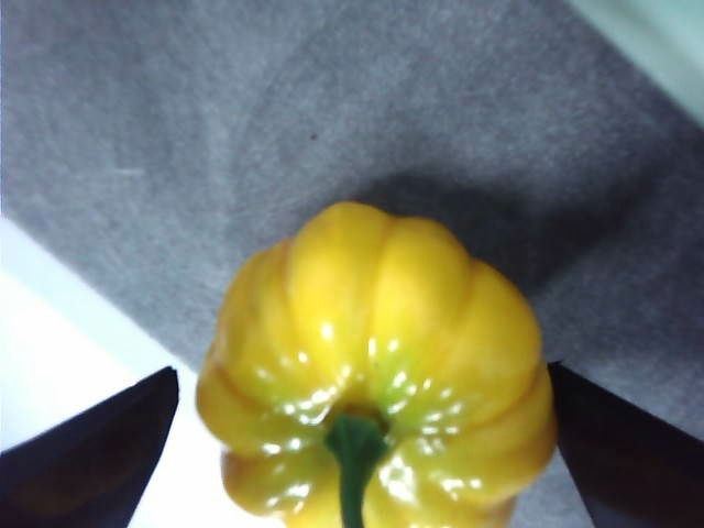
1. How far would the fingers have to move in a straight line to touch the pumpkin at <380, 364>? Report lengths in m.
0.03 m
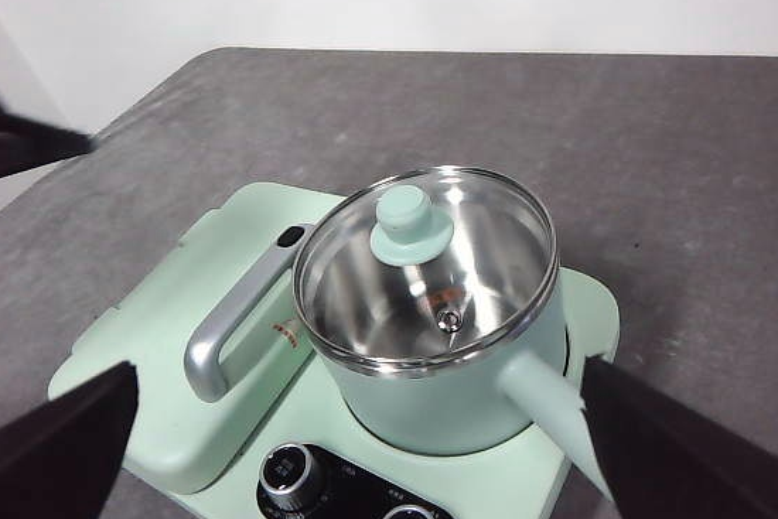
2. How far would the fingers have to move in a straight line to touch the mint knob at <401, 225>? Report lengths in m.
0.23 m
